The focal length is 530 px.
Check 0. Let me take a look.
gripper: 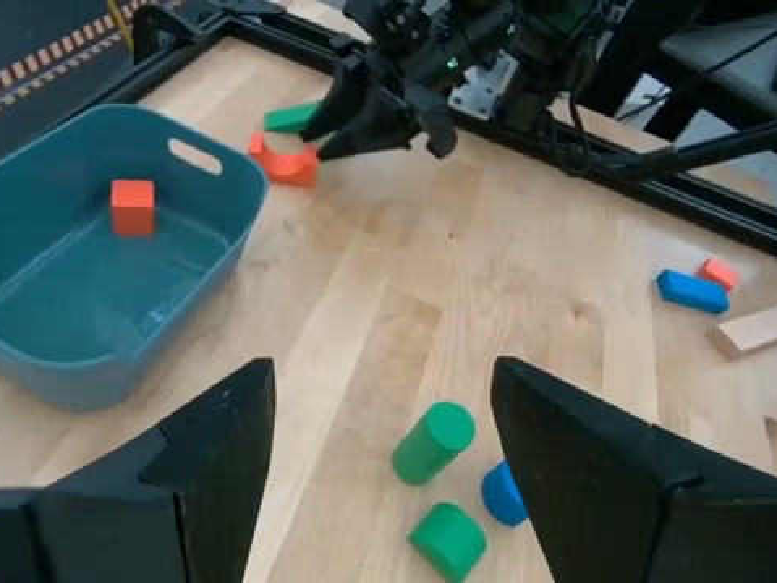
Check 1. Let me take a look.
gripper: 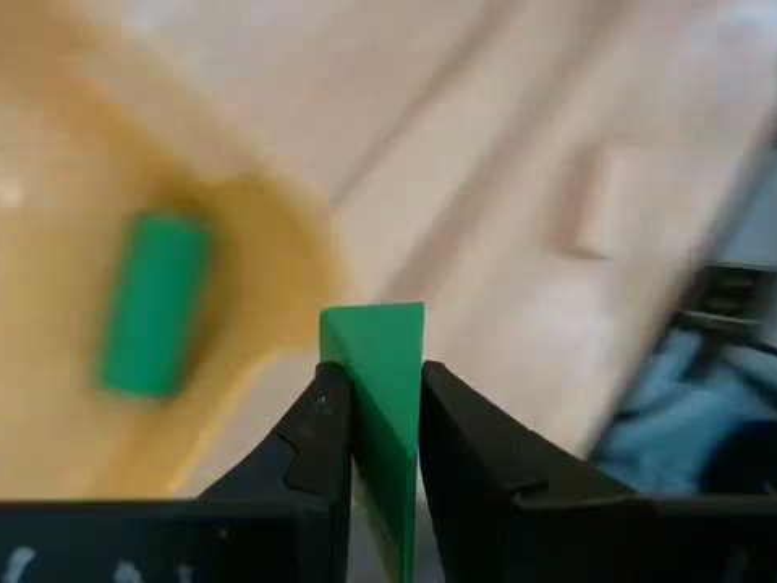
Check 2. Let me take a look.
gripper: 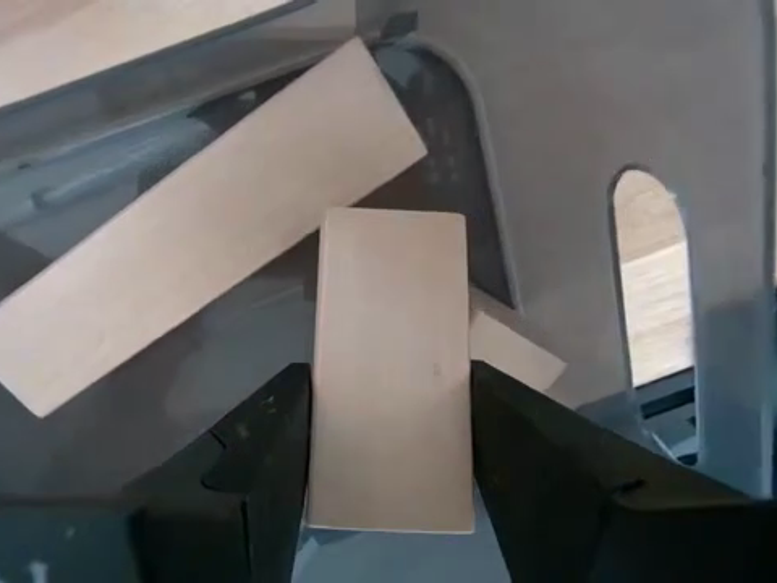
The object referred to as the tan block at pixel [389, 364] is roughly 60 millimeters long.
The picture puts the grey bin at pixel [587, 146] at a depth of 144 millimeters.
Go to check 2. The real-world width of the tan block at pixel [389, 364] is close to 29 millimeters.
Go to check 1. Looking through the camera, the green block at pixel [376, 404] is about 89 millimeters away.
